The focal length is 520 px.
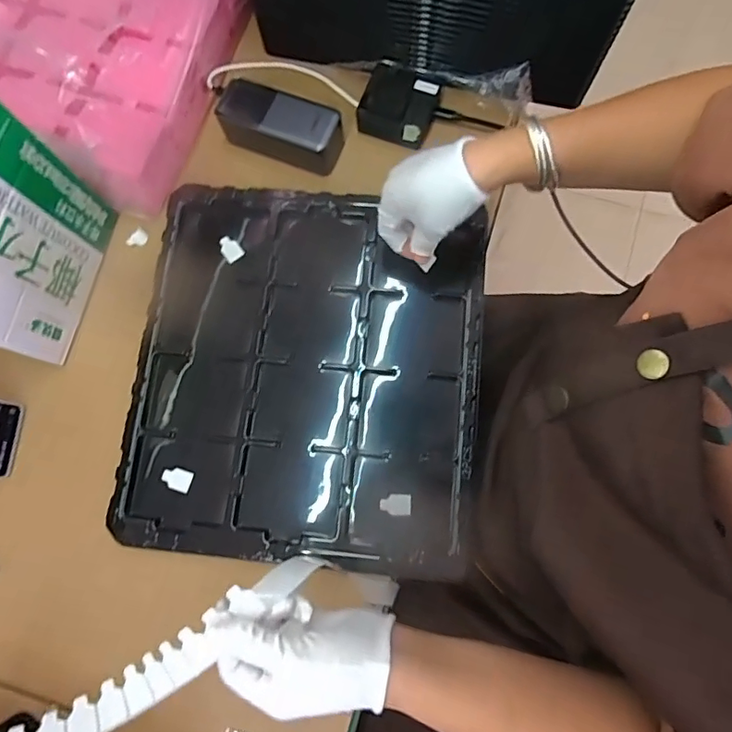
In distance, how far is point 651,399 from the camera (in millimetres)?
289

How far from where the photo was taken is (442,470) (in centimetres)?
49.2

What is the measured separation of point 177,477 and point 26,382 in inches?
7.95

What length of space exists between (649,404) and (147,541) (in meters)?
0.442

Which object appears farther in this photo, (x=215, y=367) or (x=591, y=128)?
(x=215, y=367)

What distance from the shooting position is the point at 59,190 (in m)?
0.496

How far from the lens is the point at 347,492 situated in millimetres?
495

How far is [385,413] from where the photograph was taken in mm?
510

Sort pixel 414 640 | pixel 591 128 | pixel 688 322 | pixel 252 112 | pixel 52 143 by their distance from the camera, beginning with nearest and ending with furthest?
pixel 688 322, pixel 414 640, pixel 591 128, pixel 52 143, pixel 252 112

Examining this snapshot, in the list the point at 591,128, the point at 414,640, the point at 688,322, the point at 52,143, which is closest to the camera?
the point at 688,322

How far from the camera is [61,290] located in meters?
0.521

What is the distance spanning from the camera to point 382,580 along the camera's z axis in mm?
491

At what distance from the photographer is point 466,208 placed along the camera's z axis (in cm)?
43.6

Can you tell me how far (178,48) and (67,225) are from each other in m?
0.224

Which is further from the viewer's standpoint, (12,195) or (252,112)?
(252,112)

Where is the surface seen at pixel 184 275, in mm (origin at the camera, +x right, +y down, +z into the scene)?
(-190, -94, 543)

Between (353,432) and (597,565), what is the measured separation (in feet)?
0.850

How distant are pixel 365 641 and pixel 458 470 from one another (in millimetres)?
186

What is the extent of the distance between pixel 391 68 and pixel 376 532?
0.489 metres

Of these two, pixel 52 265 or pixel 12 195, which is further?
pixel 52 265

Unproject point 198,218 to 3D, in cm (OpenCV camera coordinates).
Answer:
(-18.0, -15.9, 55.8)

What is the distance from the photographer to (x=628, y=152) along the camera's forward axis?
41.6 cm

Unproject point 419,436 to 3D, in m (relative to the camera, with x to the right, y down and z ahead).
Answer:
(0.052, 0.069, 0.503)
